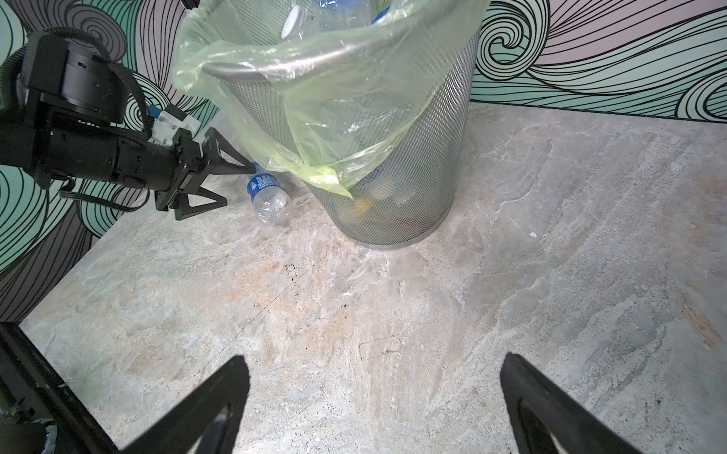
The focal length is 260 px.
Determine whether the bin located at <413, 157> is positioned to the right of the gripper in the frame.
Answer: yes
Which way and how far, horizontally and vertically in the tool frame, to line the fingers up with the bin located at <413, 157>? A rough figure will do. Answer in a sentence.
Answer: The alignment correction needed for the bin located at <413, 157> in the gripper's frame is 4 centimeters to the right and 3 centimeters up.
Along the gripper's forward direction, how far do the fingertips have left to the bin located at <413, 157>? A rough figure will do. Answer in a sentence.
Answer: The forward offset of the bin located at <413, 157> from the gripper's fingertips along the tool axis is 17 centimeters.
